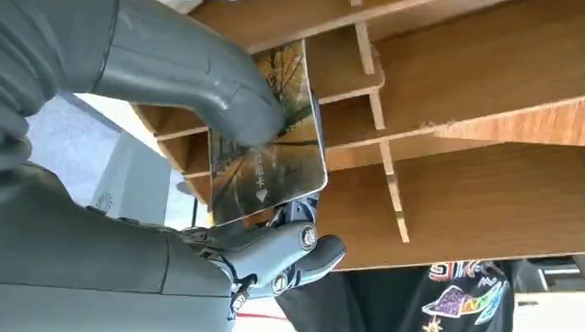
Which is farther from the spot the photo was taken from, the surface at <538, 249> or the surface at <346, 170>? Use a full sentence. Between the surface at <346, 170> and the surface at <538, 249>, the one that lies farther from the camera is the surface at <346, 170>.
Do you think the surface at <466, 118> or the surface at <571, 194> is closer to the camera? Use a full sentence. Between the surface at <466, 118> and the surface at <571, 194>, the one that comes first in depth is the surface at <466, 118>.
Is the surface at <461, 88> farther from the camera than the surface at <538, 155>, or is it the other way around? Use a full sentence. Out of the surface at <461, 88> and the surface at <538, 155>, the one further from the camera is the surface at <538, 155>.
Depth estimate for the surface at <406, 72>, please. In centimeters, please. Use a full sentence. In camera coordinates, the surface at <406, 72> has a depth of 18.7cm.
